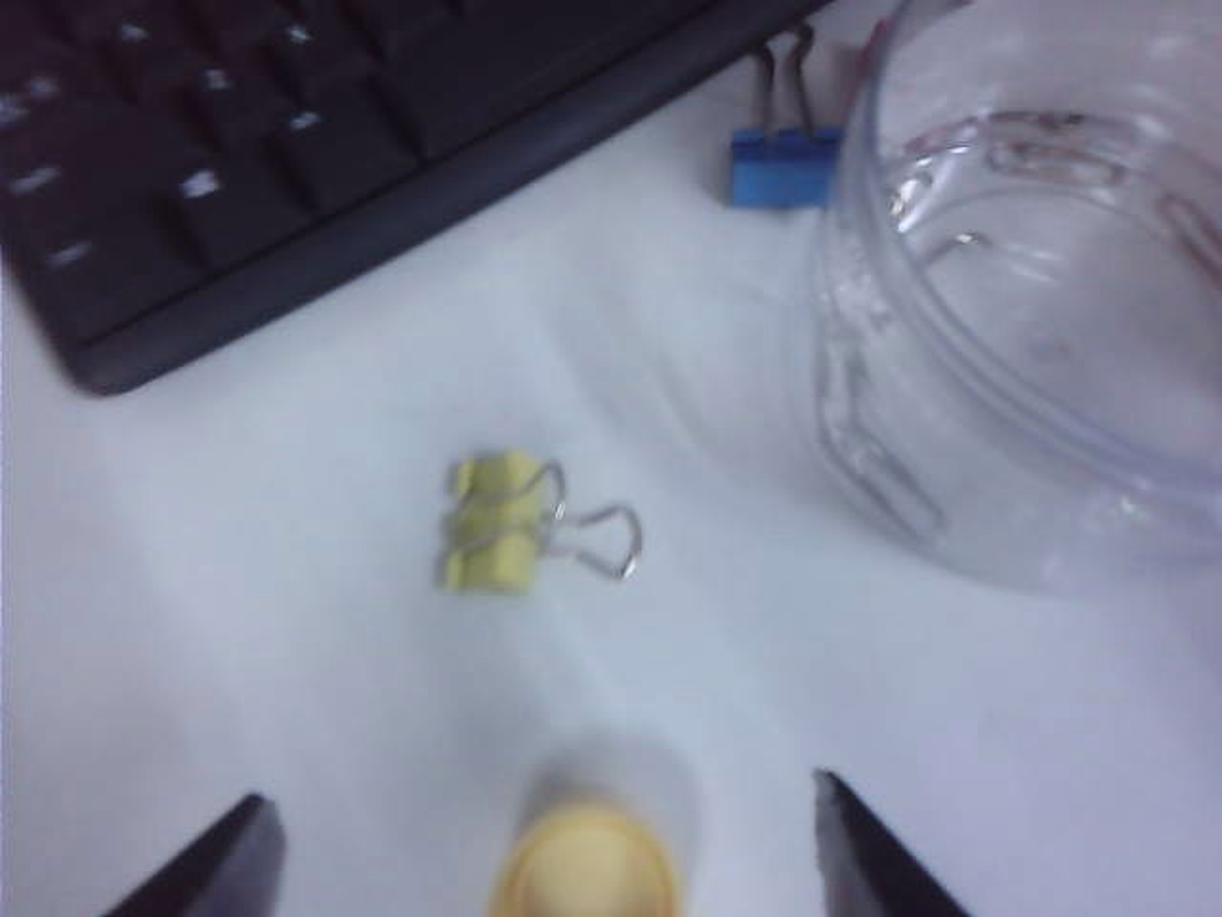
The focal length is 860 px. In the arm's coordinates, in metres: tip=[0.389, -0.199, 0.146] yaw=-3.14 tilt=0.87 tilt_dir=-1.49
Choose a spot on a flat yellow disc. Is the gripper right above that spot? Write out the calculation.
Flat yellow disc: at (587, 872)
Going straight down, the gripper lands at: (601, 803)
Gap right in the image: about -0.002 m
Gap up in the image: about -0.011 m
Image right, in the arm's axes = (cos(yaw), sin(yaw)) = (cos(-3.14), sin(-3.14)) = (-1.000, -0.002)
Image up, in the arm's axes = (-sin(yaw), cos(yaw)) = (0.002, -1.000)
Move = gap right * image right + gap up * image up = -0.002 * (-1.000, -0.002) + (-0.011) * (0.002, -1.000) = (0.002, 0.011) m
New position = tip + move = (0.389, -0.199) + (0.002, 0.011) = (0.391, -0.188) m
Distance to move = sqrt(0.002^2 + 0.011^2) = 0.011 m
Lined up (within 0.02 m)? 0.011 < 0.02, so yes
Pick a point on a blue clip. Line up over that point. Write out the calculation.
Blue clip: at (779, 165)
Going straight down, the gripper lands at: (601, 803)
Gap right in the image: about 0.035 m
Gap up in the image: about 0.128 m
Image right, in the arm's axes = (cos(yaw), sin(yaw)) = (cos(-3.14), sin(-3.14)) = (-1.000, -0.002)
Image up, in the arm's axes = (-sin(yaw), cos(yaw)) = (0.002, -1.000)
Move = gap right * image right + gap up * image up = 0.035 * (-1.000, -0.002) + 0.128 * (0.002, -1.000) = (-0.035, -0.128) m
New position = tip + move = (0.389, -0.199) + (-0.035, -0.128) = (0.354, -0.327) m
Distance to move = sqrt((-0.035)^2 + (-0.128)^2) = 0.133 m
Lined up already (within 0.02 m)? 0.133 >= 0.02, so no
